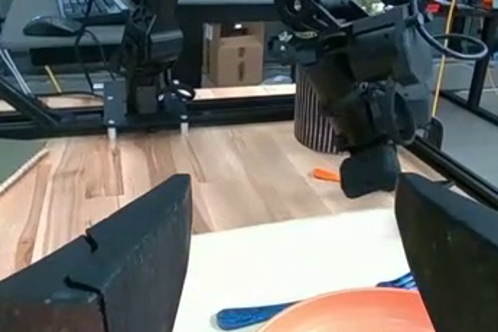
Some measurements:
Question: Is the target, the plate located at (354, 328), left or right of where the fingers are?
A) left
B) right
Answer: B

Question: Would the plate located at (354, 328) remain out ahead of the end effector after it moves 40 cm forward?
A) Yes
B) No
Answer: B

